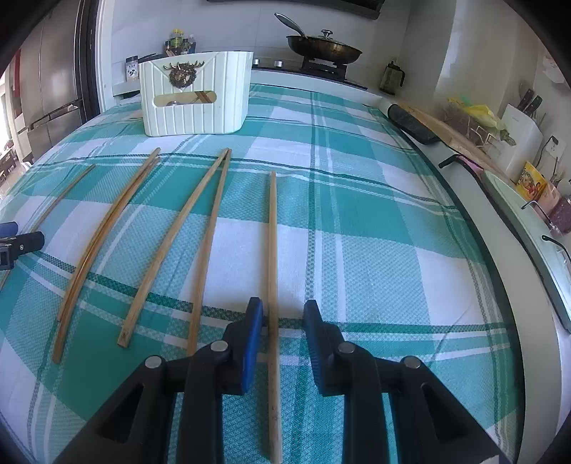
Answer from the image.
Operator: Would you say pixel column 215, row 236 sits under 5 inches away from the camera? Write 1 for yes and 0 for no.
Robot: 0
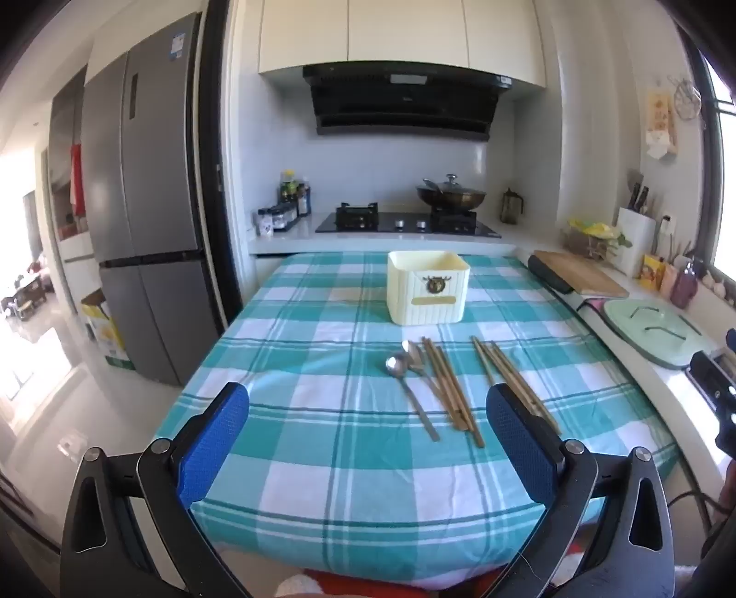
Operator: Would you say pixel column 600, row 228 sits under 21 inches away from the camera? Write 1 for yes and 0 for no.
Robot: 0
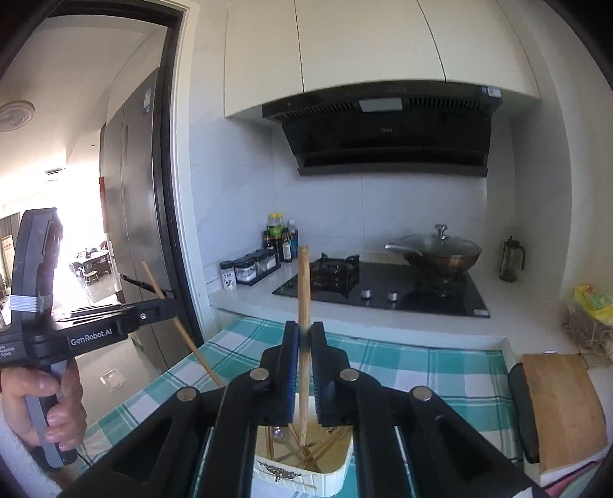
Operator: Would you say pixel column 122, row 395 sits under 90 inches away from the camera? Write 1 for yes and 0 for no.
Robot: 1
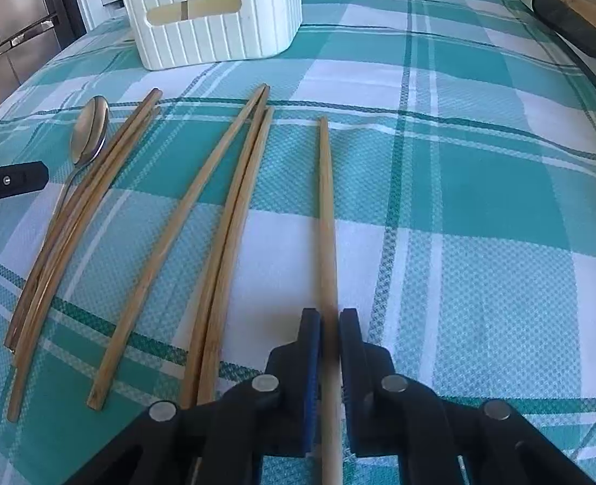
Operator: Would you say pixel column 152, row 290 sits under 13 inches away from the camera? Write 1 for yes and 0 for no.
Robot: 1
